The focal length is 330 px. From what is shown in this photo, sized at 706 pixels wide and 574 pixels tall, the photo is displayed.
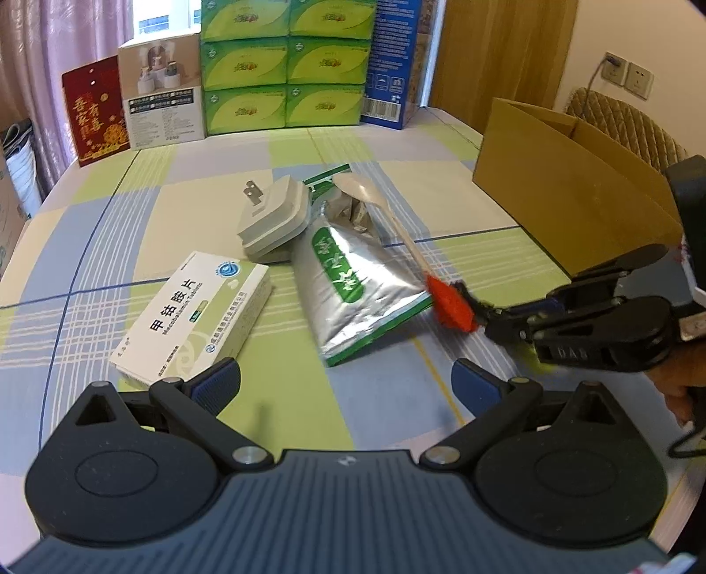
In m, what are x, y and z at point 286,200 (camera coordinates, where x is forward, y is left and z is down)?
(0.253, 0.048, -0.064)

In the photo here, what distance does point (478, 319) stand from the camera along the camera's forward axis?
0.239 m

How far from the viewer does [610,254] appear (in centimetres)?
24.4

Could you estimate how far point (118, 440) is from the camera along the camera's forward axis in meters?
0.054

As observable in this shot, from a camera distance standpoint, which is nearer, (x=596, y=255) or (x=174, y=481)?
(x=174, y=481)

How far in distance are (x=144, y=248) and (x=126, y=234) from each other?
40 millimetres

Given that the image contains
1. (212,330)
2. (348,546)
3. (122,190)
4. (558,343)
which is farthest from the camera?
(122,190)

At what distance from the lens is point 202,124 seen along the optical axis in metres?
0.445

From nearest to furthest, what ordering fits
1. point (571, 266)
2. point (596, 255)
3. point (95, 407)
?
point (95, 407), point (596, 255), point (571, 266)

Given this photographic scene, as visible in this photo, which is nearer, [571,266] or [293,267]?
[293,267]

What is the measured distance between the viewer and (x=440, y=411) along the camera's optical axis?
7.68 inches

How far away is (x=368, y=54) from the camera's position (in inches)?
17.36

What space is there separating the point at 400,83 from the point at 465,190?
23.9cm

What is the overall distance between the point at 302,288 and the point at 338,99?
39.2 centimetres

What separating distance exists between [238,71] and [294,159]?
17.8 centimetres

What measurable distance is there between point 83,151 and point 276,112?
33.4cm

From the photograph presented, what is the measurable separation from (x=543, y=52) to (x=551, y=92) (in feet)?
0.500

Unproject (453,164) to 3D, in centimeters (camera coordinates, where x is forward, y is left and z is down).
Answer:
(46.7, -16.4, -18.0)

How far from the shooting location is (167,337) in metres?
0.188

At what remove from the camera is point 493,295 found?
0.277 metres

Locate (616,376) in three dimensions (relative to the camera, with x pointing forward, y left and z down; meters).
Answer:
(0.213, -0.242, 0.086)

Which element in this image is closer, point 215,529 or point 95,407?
point 215,529

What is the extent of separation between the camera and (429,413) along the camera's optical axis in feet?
0.636
